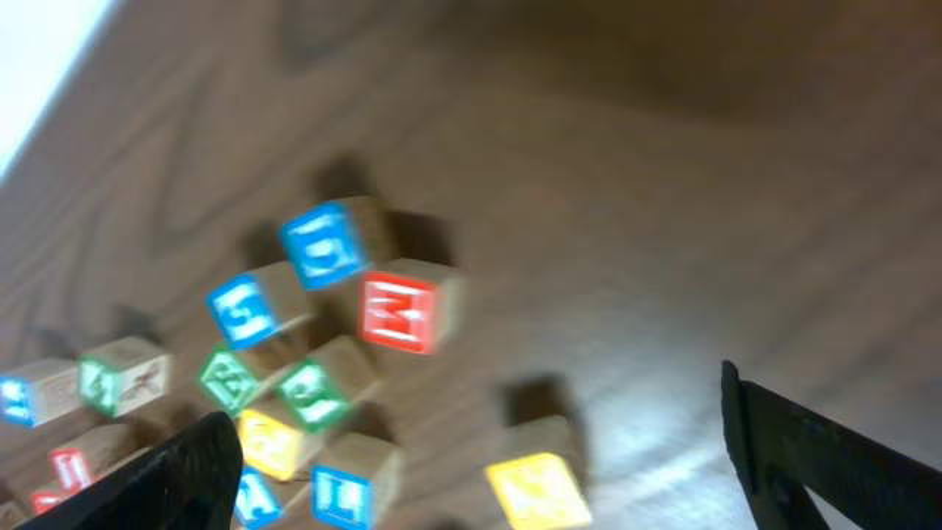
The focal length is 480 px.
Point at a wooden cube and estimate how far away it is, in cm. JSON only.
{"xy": [40, 384], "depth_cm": 29.0}
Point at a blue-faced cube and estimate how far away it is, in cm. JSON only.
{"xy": [334, 240], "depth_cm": 19.5}
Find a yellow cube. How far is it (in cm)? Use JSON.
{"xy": [532, 480], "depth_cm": 18.6}
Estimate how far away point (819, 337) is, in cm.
17.1
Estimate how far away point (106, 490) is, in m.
0.066
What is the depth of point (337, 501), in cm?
22.1
